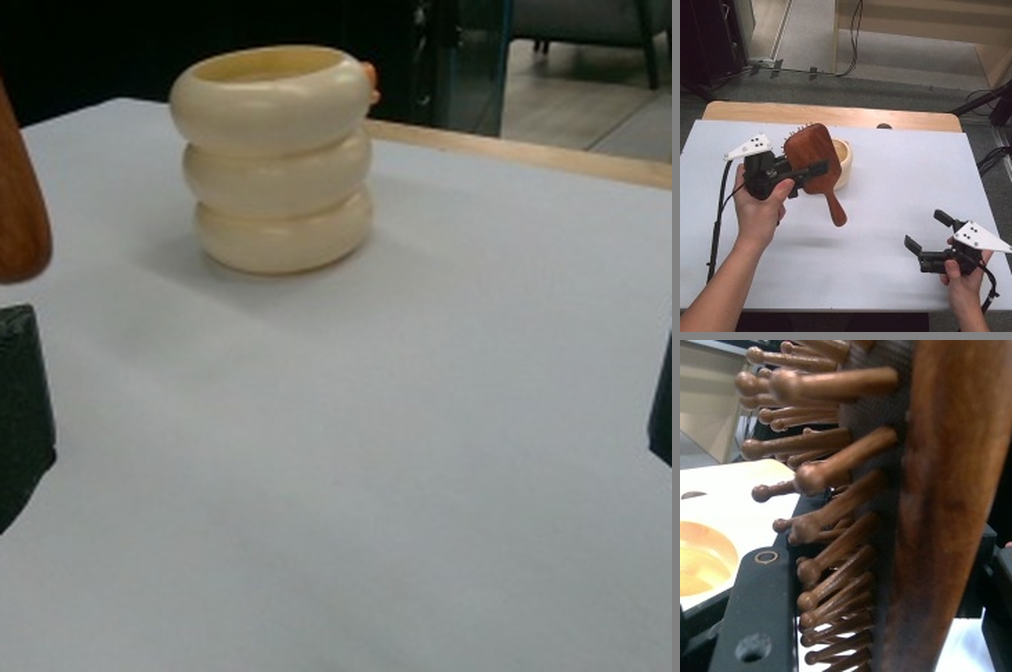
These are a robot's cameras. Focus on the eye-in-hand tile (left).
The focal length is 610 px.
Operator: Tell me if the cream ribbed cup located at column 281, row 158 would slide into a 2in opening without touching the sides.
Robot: no
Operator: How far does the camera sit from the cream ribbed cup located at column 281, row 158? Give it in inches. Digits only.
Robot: 11.5
